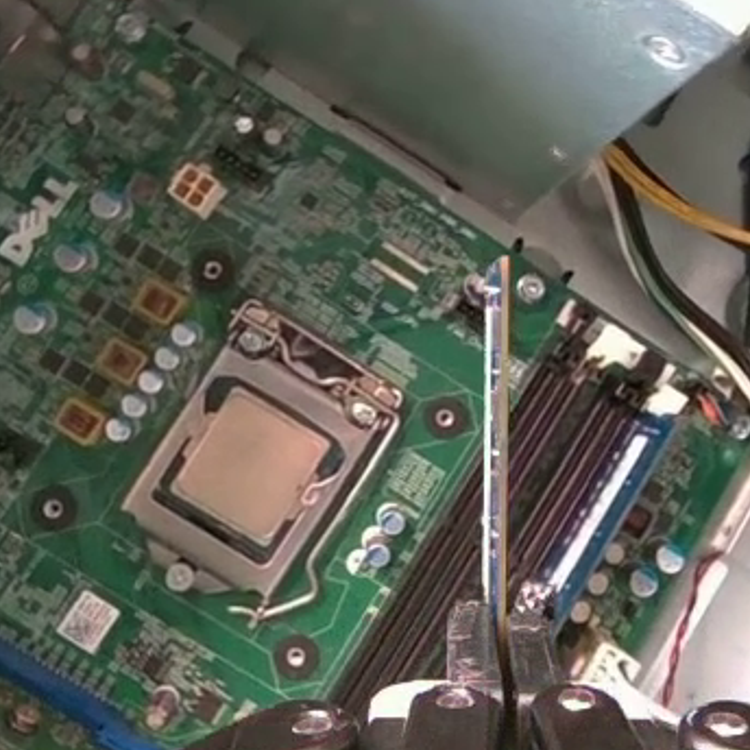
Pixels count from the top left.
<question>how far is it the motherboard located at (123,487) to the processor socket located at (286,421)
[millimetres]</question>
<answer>approx. 46 millimetres</answer>
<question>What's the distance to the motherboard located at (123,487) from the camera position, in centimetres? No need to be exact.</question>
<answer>approx. 23 centimetres</answer>
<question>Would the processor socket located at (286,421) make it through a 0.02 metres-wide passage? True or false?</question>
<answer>false</answer>
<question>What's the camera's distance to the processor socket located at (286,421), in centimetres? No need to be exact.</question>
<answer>approx. 23 centimetres</answer>
